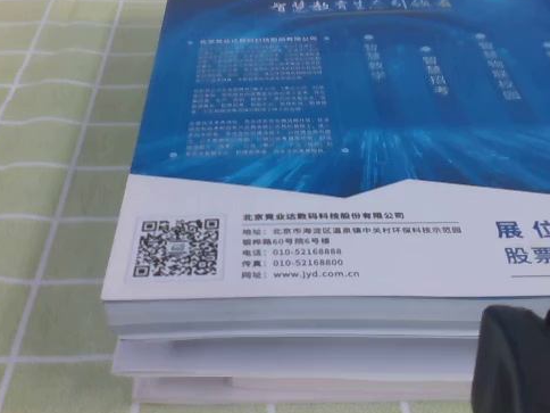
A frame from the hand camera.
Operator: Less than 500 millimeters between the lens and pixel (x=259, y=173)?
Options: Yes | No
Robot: Yes
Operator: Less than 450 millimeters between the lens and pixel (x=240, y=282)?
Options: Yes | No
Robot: Yes
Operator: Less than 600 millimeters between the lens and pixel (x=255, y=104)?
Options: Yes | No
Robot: Yes
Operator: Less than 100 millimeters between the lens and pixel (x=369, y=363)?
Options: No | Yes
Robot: No
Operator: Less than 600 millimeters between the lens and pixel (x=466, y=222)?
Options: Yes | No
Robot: Yes
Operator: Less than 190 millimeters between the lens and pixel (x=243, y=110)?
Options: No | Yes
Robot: No
